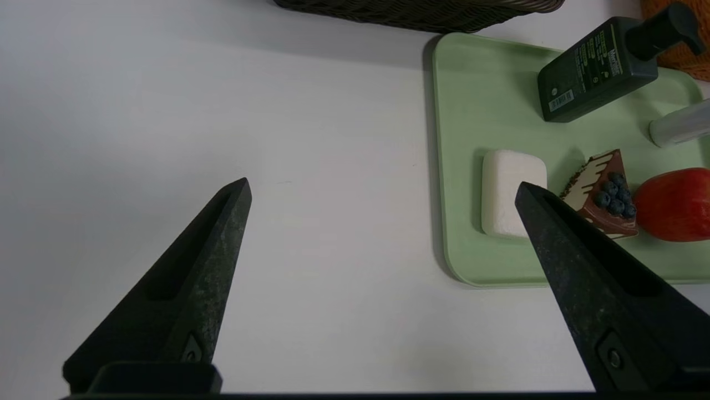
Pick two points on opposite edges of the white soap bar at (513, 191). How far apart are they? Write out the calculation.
Physical size ≈ 8.5 cm
Opposite edges: (511, 237), (515, 151)
Apparent size = √((515 - 511)² + (237 - 151)²) = 86 px
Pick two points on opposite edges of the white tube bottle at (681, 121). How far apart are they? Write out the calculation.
Physical size ≈ 3.6 cm
Opposite edges: (677, 110), (688, 140)
Apparent size = √((688 - 677)² + (140 - 110)²) = 32 px
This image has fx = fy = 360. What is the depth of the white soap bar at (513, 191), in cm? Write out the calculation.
Depth = focal length × physical size / apparent size = 360 × 8.5 / 86 = 35.6 cm
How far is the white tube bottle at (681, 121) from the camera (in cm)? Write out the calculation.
Depth = focal length × physical size / apparent size = 360 × 3.6 / 32 = 40.5 cm
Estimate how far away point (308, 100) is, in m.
0.34
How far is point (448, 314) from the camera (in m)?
0.33
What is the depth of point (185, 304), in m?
0.07
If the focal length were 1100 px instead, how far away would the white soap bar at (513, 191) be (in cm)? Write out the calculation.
Depth = focal length × physical size / apparent size = 1100 × 8.5 / 86 = 108.7 cm
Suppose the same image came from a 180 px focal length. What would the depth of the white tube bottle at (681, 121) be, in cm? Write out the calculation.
Depth = focal length × physical size / apparent size = 180 × 3.6 / 32 = 20.2 cm
